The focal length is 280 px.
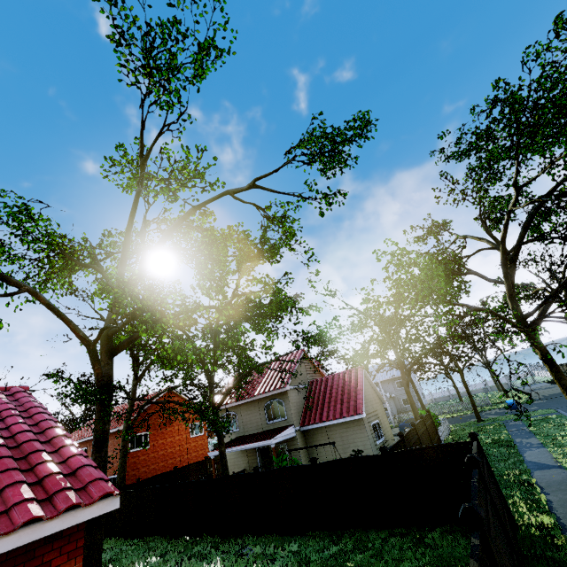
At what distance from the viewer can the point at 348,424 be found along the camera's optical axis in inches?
806

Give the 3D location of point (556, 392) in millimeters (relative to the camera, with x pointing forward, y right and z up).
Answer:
(33750, 32537, -13025)

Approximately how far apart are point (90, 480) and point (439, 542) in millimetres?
9403

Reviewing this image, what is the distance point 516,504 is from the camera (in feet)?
30.8

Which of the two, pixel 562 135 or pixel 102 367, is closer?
pixel 562 135

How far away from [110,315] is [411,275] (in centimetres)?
1638

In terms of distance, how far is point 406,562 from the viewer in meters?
7.64

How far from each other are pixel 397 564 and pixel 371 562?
0.80 meters

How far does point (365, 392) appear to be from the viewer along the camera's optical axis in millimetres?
22625

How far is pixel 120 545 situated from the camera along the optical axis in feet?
51.1

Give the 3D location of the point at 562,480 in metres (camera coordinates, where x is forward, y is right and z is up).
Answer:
(10.78, 10.60, -7.50)

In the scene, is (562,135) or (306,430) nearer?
(562,135)

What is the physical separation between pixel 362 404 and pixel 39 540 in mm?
18931

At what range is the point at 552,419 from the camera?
21125 mm

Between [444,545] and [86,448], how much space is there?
33991mm

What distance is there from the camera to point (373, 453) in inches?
756

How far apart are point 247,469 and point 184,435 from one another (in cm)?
1186

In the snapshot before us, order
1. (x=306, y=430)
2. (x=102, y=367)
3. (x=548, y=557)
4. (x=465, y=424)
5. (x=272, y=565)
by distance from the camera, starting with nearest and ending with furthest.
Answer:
(x=548, y=557)
(x=272, y=565)
(x=102, y=367)
(x=306, y=430)
(x=465, y=424)

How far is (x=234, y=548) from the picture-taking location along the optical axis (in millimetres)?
11336

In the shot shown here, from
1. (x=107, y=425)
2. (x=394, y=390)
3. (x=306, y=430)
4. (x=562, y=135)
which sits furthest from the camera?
(x=394, y=390)

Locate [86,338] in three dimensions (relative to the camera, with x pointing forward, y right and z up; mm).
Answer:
(14734, -10245, -2878)

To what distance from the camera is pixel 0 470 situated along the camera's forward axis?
17.1 feet

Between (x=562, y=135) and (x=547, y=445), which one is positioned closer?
(x=562, y=135)
